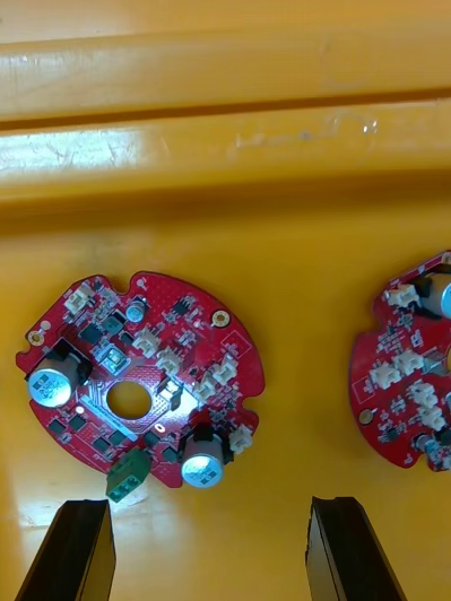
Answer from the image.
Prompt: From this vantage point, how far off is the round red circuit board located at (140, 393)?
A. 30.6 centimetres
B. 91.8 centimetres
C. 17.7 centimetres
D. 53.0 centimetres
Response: C

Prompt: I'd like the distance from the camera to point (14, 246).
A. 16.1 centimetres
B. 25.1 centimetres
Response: A

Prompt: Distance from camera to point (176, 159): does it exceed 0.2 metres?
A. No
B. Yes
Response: A

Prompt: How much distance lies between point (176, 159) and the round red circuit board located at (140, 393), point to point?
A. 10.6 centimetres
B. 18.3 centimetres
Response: A

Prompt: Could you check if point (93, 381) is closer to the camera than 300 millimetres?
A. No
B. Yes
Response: B

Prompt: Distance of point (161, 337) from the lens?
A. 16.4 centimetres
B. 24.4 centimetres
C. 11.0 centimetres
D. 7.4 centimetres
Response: A

